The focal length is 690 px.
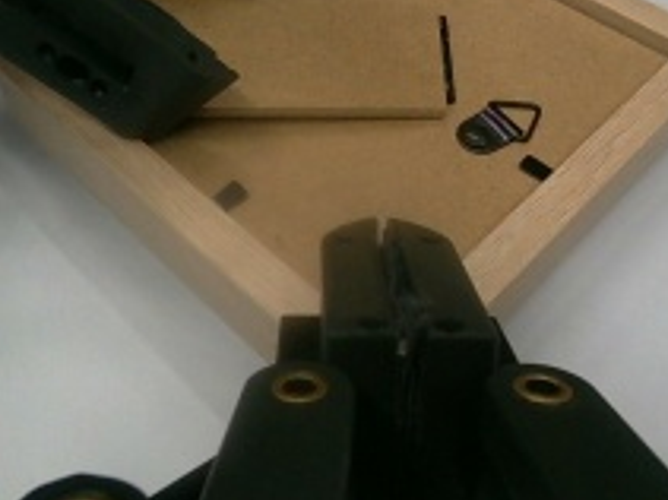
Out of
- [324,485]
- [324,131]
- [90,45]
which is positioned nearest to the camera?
[324,485]

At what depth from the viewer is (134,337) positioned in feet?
0.475

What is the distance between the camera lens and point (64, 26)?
0.386 ft

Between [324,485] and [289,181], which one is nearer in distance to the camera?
[324,485]

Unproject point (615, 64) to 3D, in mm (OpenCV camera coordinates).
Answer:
(63, -41, 155)

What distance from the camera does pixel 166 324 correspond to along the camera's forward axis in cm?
14.7

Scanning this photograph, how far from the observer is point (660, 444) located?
0.134m

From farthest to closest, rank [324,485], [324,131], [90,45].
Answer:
1. [324,131]
2. [90,45]
3. [324,485]

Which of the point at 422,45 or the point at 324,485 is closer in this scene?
the point at 324,485

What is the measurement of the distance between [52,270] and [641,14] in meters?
0.147

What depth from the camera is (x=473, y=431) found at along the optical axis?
7.4cm

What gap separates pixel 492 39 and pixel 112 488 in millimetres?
134

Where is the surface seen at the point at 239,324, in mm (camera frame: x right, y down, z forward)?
(-18, 14, 127)

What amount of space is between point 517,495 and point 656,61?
12.6 centimetres

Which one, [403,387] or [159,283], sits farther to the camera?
[159,283]

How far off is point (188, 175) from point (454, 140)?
5.4cm

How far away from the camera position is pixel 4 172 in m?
0.170

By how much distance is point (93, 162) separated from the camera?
0.139m

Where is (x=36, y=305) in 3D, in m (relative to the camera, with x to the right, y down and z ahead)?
(-0.065, 0.012, 0.149)

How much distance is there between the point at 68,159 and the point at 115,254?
0.024 meters

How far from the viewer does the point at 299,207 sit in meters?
0.131

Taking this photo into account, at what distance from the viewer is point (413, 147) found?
0.461 feet
